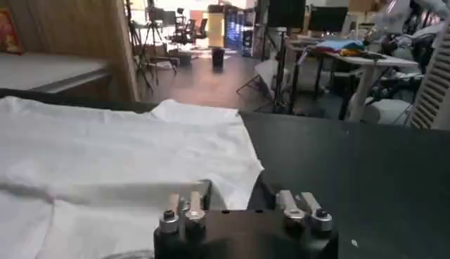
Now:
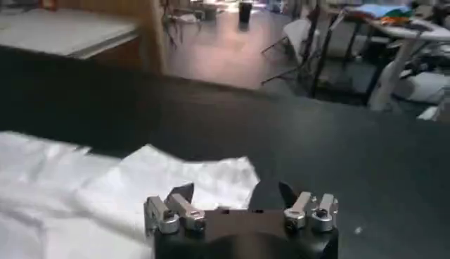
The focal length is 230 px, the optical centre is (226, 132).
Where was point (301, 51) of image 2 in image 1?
[273, 85]
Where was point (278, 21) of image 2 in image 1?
[249, 64]
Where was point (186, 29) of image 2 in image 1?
[162, 75]
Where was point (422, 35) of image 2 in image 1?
[378, 61]
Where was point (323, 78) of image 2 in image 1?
[296, 110]
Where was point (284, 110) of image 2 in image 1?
[258, 126]
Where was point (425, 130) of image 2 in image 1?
[400, 135]
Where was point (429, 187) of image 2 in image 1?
[419, 187]
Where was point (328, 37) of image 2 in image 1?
[296, 71]
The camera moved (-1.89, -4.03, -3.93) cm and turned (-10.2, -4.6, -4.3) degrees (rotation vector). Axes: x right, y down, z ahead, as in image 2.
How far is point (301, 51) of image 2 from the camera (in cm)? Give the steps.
Match in image 1: (273, 85)
Lens distortion: small
Corrected for the turn = (273, 85) rotated by (10.2, 4.6, 4.3) degrees = (301, 44)
Shift in y = 44 − 51 = -7 px, too small to triangulate
Estimated depth ≈ 298.3 cm
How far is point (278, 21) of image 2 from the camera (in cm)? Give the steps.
Match in image 1: (249, 64)
Lens distortion: small
Corrected for the turn = (249, 64) rotated by (10.2, 4.6, 4.3) degrees = (277, 18)
Shift in y = 18 − 21 = -3 px, too small to triangulate
Estimated depth ≈ 508.8 cm
